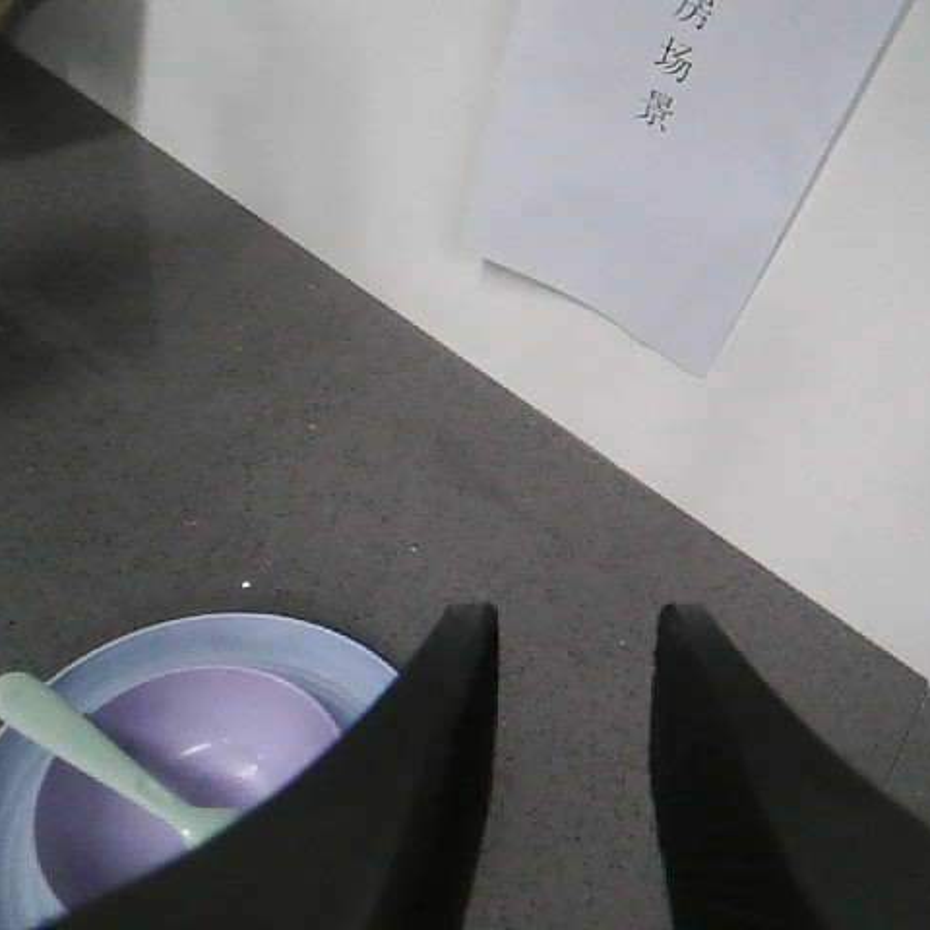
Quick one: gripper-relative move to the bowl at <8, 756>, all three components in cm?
left by 26.3 / down by 22.5 / forward by 26.4
